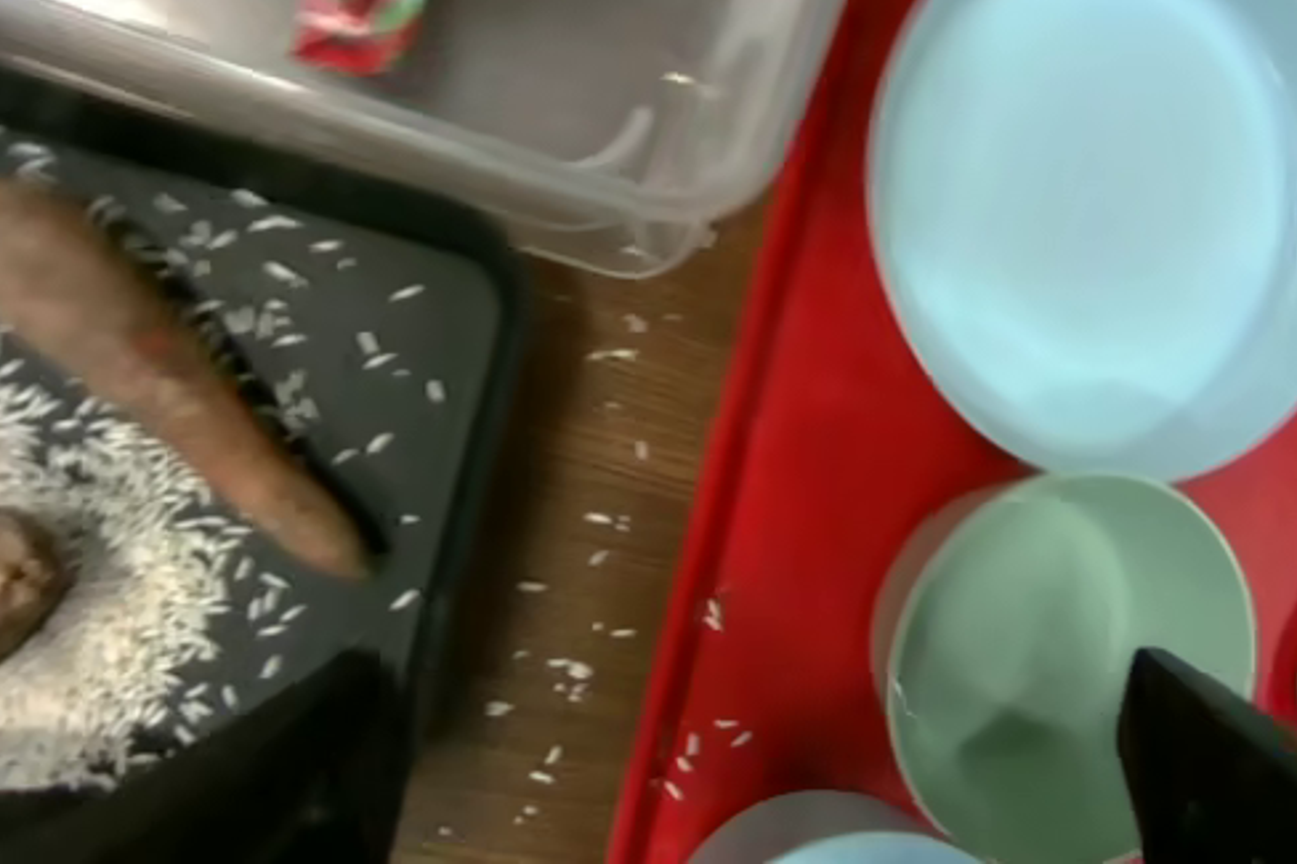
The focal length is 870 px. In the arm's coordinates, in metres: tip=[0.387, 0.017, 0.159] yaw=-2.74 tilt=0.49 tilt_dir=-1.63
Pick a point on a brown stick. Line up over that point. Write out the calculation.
Brown stick: at (14, 248)
Spot straight below the gripper: (628, 487)
Offset right in the image ≈ -0.140 m
Offset up in the image ≈ 0.061 m
Image right, in the arm's axes = (cos(yaw), sin(yaw)) = (cos(-2.74), sin(-2.74)) = (-0.920, -0.391)
Image up, in the arm's axes = (-sin(yaw), cos(yaw)) = (0.391, -0.920)
Move = offset right × image right + offset up × image up = -0.140 × (-0.920, -0.391) + 0.061 × (0.391, -0.920) = (0.153, -0.001) m
New position = tip + move = (0.387, 0.017) + (0.153, -0.001) = (0.540, 0.016) m
Length of the move = √(0.153² + (-0.001)²) = 0.153 m
Lined up before the move (within 0.02 m)? 0.153 ≥ 0.02, so no
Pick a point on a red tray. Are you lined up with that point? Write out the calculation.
Red tray: at (843, 450)
Spot straight below the gripper: (628, 487)
Offset right in the image ≈ 0.068 m
Offset up in the image ≈ 0.011 m
Image right, in the arm's axes = (cos(yaw), sin(yaw)) = (cos(-2.74), sin(-2.74)) = (-0.920, -0.391)
Image up, in the arm's axes = (-sin(yaw), cos(yaw)) = (0.391, -0.920)
Move = offset right × image right + offset up × image up = 0.068 × (-0.920, -0.391) + 0.011 × (0.391, -0.920) = (-0.058, -0.037) m
New position = tip + move = (0.387, 0.017) + (-0.058, -0.037) = (0.329, -0.020) m
Length of the move = √((-0.058)² + (-0.037)²) = 0.069 m
Lined up (within 0.02 m)? 0.069 ≥ 0.02, so no
